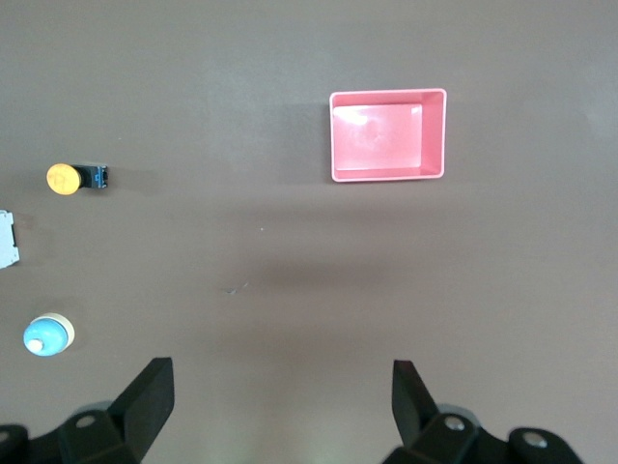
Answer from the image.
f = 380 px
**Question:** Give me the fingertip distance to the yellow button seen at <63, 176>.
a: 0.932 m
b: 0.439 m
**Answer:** b

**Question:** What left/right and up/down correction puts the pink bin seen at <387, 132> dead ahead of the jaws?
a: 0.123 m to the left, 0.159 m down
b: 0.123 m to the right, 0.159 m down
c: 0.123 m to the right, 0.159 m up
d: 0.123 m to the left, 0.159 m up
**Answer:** c

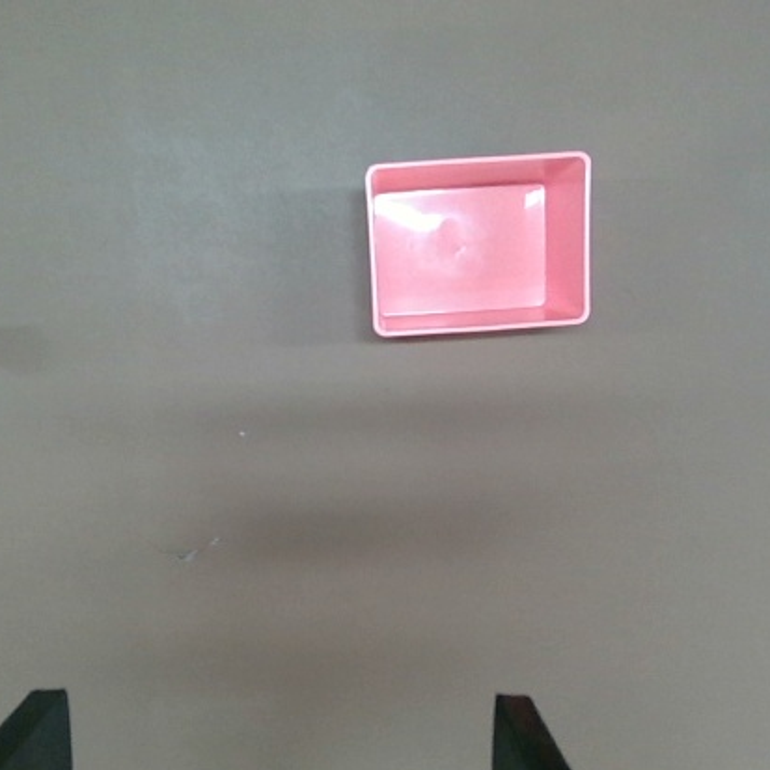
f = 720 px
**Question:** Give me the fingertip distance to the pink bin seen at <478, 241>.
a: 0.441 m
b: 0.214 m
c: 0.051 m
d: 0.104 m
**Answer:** a

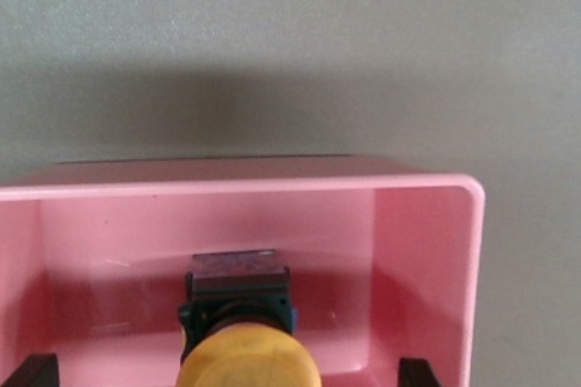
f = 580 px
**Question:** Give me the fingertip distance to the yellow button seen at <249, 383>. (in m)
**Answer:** 0.020 m

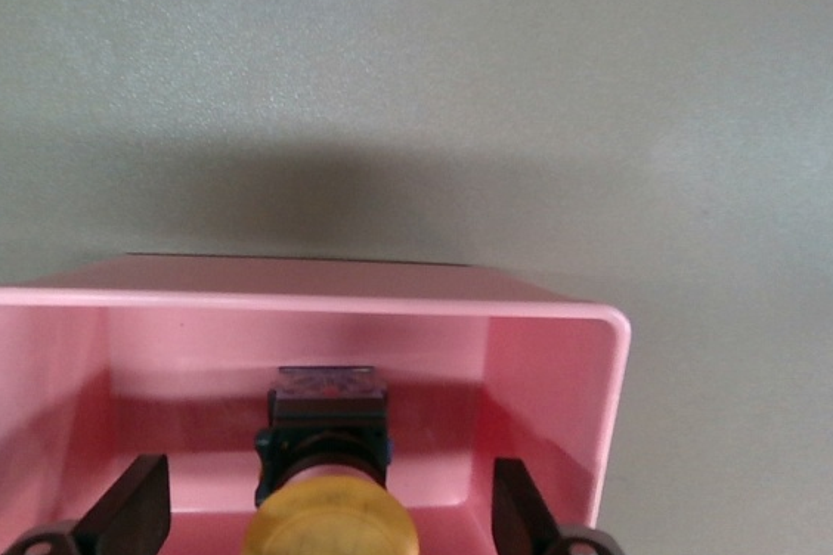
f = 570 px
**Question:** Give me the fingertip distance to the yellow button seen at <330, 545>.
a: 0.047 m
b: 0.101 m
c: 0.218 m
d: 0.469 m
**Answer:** a

